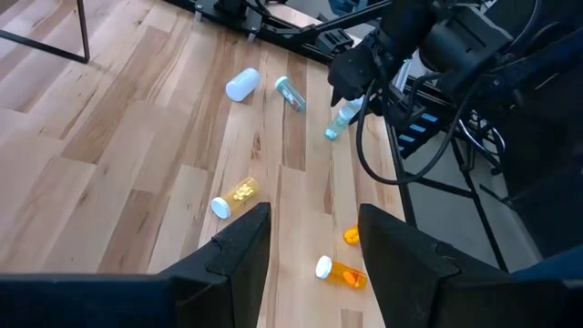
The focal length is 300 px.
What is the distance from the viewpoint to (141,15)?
505 millimetres

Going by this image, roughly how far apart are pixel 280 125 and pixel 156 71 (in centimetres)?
20.7

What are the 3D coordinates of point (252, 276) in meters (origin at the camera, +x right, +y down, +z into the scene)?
(-0.010, 0.027, 0.072)

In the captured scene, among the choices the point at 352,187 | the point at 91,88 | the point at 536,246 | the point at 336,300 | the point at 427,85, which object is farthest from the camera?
the point at 536,246

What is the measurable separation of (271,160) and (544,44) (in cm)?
34.2

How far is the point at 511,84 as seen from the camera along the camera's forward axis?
305 millimetres

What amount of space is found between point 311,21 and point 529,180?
214.9 cm

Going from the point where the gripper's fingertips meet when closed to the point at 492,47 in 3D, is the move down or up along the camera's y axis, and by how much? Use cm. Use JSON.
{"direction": "up", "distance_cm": 14.1}

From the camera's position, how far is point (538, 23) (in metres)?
0.297

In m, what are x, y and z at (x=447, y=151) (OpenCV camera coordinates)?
(1.173, -0.113, 2.231)

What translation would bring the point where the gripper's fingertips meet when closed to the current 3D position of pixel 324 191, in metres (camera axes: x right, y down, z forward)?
(0.037, 0.019, 0.339)

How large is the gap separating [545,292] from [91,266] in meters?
0.340

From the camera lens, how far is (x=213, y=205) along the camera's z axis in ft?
1.165

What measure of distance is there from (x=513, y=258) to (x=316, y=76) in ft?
6.430

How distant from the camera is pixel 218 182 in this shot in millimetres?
385

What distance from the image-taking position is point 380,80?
363mm

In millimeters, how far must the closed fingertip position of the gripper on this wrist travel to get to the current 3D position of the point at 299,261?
276

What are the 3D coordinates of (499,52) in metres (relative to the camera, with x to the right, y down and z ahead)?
(0.214, -0.118, 0.302)

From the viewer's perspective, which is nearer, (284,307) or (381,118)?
(284,307)

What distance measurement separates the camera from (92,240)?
292mm

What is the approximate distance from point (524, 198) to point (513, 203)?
8.7cm

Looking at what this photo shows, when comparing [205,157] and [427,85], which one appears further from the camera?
[427,85]

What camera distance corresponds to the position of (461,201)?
1.961 metres

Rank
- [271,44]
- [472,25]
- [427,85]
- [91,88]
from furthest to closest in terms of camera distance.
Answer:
1. [427,85]
2. [271,44]
3. [91,88]
4. [472,25]

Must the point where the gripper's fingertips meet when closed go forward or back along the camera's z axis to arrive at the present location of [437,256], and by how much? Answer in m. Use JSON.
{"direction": "back", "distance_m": 0.042}

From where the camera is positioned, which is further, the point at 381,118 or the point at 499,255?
the point at 499,255

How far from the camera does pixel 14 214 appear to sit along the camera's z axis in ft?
0.916
